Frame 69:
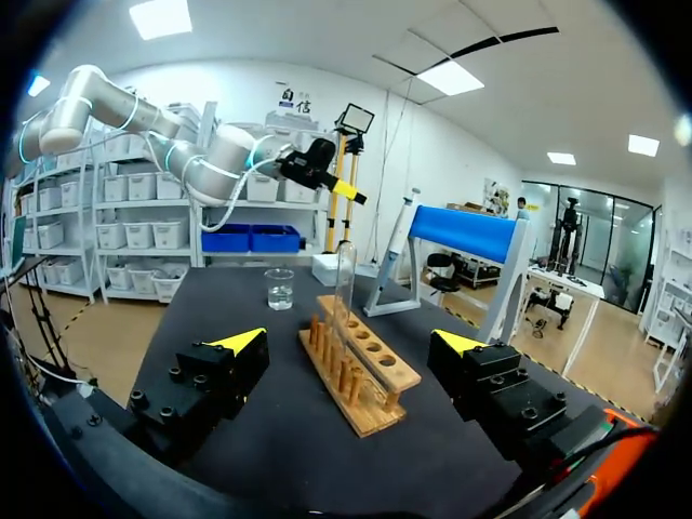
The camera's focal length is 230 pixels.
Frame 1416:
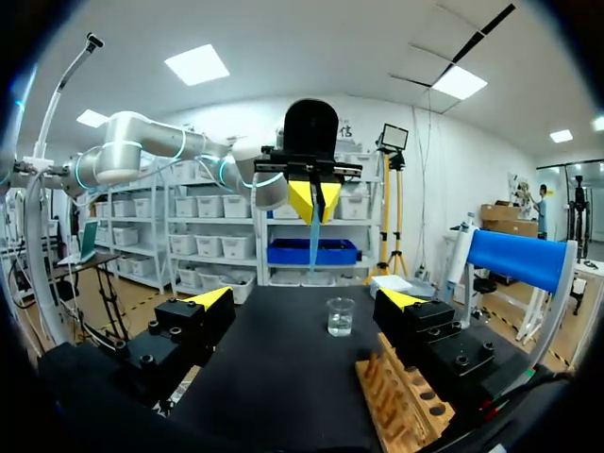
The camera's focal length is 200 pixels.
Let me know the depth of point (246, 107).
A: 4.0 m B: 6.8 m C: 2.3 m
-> C: 2.3 m
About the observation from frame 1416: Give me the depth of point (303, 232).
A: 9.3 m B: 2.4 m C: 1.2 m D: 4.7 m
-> B: 2.4 m
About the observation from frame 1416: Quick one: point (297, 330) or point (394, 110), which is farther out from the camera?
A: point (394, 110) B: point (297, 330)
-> A: point (394, 110)
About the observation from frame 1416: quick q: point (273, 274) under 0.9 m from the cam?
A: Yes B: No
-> B: No
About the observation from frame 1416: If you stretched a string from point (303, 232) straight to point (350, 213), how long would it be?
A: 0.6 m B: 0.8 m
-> B: 0.8 m
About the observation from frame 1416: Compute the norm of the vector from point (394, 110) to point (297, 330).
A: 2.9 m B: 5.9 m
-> A: 2.9 m
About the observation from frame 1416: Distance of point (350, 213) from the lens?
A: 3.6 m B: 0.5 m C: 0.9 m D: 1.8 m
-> D: 1.8 m
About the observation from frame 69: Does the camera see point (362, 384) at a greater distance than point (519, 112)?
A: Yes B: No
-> B: No
